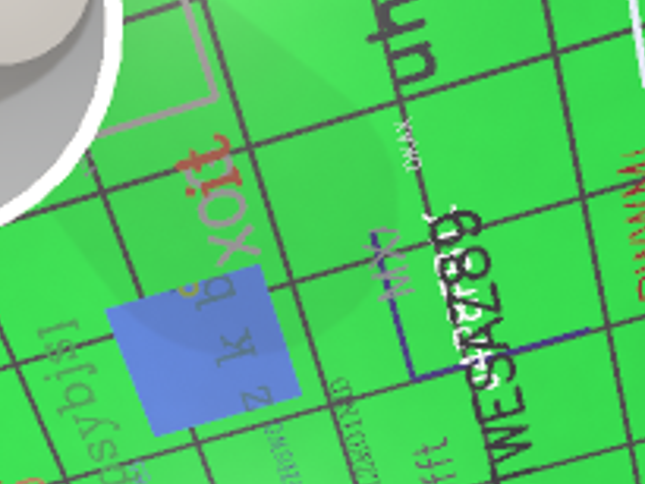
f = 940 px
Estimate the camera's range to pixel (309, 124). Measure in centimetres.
27.4 centimetres

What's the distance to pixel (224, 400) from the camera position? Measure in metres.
0.304 metres

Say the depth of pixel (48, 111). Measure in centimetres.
20.0 centimetres

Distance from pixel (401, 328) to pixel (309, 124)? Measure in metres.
0.074 metres

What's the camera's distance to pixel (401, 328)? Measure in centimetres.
30.2 centimetres

